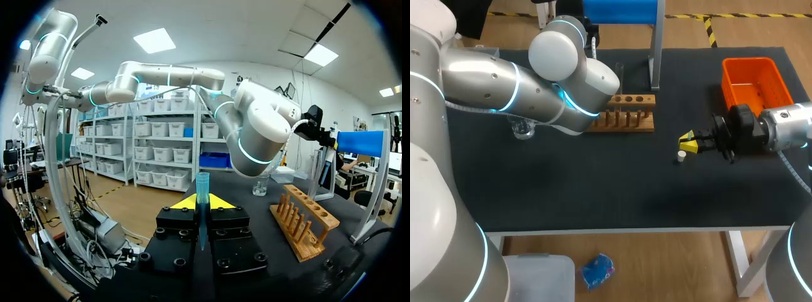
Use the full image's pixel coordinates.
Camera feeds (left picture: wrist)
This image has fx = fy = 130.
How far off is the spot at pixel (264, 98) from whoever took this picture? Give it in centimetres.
Around 29.4 cm
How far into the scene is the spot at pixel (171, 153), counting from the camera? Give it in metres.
Around 2.205 m
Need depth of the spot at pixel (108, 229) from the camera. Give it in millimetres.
Around 603 mm
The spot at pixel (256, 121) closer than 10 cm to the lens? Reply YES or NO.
NO
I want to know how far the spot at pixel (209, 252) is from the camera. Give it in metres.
Around 0.198 m
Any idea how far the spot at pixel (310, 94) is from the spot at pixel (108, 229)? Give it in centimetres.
Around 384.6 cm
